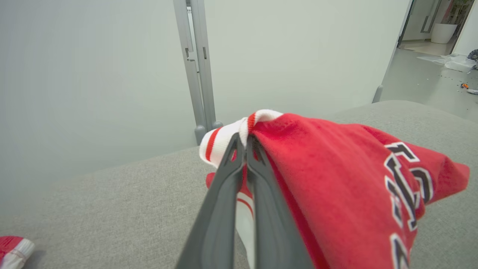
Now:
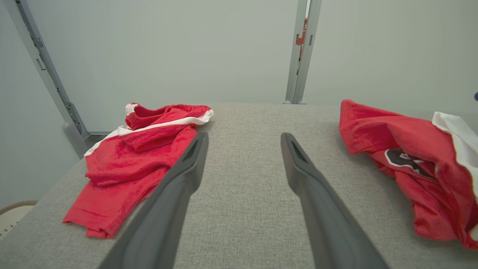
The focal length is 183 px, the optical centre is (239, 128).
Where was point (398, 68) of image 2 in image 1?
[300, 67]
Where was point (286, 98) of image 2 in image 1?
[198, 123]
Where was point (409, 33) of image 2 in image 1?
[302, 31]
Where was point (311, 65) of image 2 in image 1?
[214, 81]
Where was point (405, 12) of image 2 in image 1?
[295, 10]
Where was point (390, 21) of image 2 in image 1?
[282, 22]
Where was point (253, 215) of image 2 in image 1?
out of view
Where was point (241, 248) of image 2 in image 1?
out of view
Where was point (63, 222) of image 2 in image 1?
out of view
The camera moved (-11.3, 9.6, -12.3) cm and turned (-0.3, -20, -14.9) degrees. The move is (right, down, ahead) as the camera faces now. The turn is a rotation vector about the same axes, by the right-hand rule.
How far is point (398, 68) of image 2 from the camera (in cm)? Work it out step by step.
In image 1: (300, 67)
Lens distortion: too large to triangulate
Estimated depth ≈ 69.5 cm
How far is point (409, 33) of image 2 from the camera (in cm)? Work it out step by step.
In image 1: (302, 31)
Lens distortion: too large to triangulate
Estimated depth ≈ 62.7 cm
